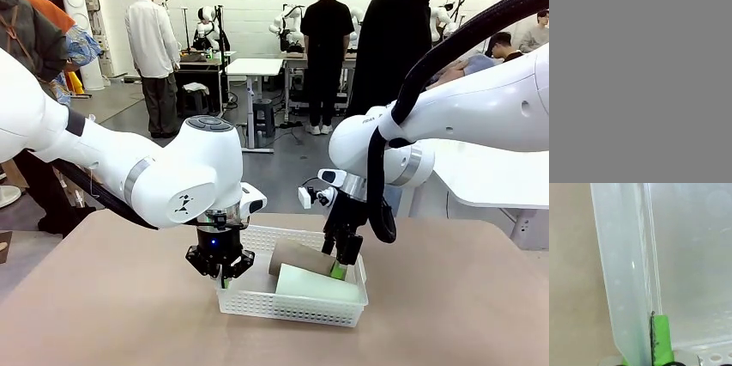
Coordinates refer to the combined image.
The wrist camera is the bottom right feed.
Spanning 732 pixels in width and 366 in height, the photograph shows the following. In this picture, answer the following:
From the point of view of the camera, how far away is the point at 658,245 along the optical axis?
0.197 meters

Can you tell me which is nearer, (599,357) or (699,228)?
(699,228)

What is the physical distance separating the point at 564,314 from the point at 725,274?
11.5 cm

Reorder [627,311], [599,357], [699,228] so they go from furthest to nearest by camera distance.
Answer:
[599,357], [699,228], [627,311]

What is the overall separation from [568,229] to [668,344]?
10.9cm

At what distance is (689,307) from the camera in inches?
8.37

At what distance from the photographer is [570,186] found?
7.27 inches

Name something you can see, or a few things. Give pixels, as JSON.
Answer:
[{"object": "basket", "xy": [620, 199]}]

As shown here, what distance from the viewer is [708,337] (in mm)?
221

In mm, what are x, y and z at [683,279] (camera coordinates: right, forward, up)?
(28, 205, -3)

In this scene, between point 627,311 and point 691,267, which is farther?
point 691,267

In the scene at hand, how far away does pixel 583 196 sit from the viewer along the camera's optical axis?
7.35 inches

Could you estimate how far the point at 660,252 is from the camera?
0.653 ft

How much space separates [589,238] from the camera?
7.74 inches

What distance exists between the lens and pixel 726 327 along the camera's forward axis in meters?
0.218

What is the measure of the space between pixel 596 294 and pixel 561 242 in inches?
1.66

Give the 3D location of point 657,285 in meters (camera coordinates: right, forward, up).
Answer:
(0.011, 0.205, -0.007)

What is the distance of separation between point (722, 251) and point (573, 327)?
11.7cm
